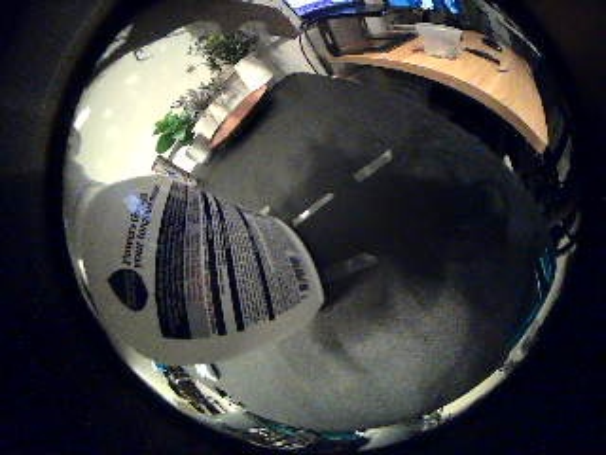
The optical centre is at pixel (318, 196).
From the point at (281,133) to the point at (311,101) it is 8.8 centimeters.
The distance from the camera to the point at (281,133) comes out to 23.5 centimeters.
From the viewpoint of this photo, the point at (364,141) is 14.4 centimeters away.
